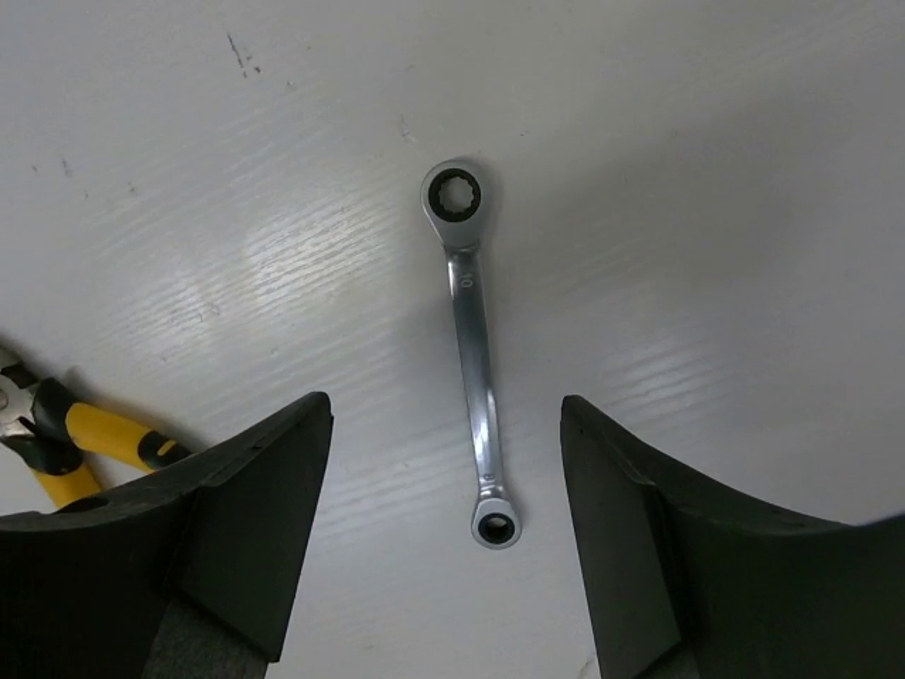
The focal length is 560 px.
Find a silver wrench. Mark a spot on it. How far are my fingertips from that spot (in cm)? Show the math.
Where the fingertips would meet: at (443, 407), depth ~ 14.9 cm
Silver wrench: at (474, 372), depth ~ 18.9 cm
Ahead = object depth - fingertip depth = 18.9 - 14.9 = 4.0 cm
Right of the fingertips ~ 0.9 cm
Down from the fingertips ~ -0.6 cm
Distance = sqrt(ahead**2 + right**2 + down**2) = sqrt(4.0**2 + 0.9**2 + (-0.6)**2) = 4.1 cm
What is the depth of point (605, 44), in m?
0.163
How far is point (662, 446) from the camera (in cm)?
19.8
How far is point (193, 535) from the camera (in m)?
0.076
